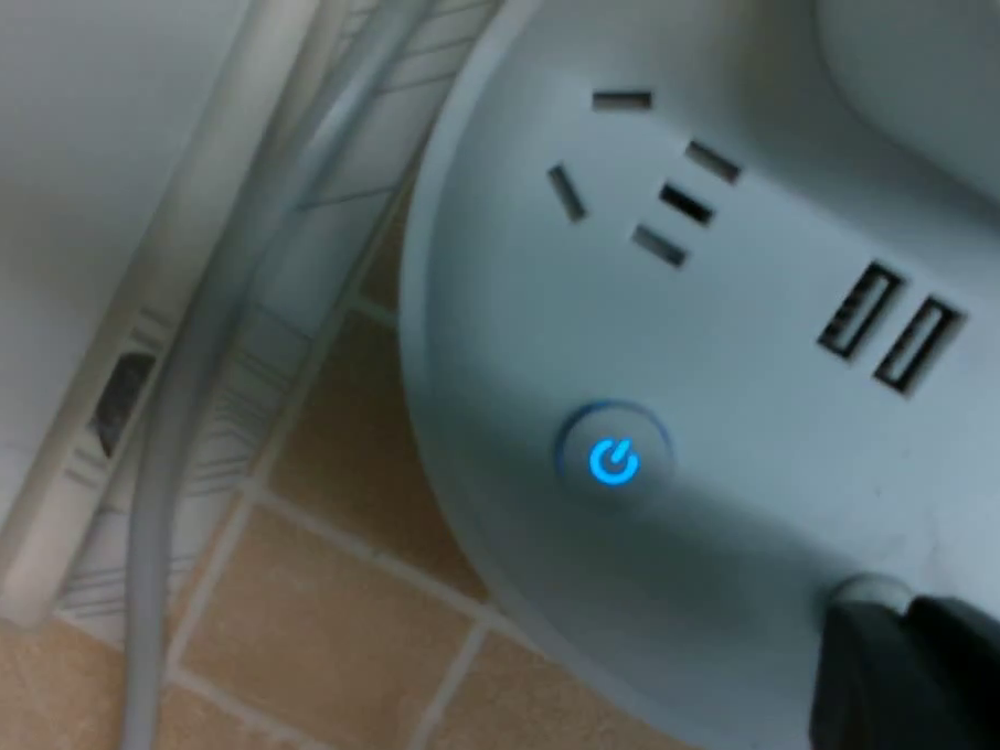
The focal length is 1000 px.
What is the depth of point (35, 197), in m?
0.14
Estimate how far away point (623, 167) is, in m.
0.13
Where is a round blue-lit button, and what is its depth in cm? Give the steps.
Location: (614, 445)
Endpoints: (558, 448), (672, 455)
Span in the image = √((672 - 558)² + (455 - 448)²) = 114 px
Physical span ≈ 1.6 cm
Distance from the camera = focal length · physical span / span in the image = 1000 · 1.6 / 114 = 14.0 cm
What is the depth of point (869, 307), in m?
0.13
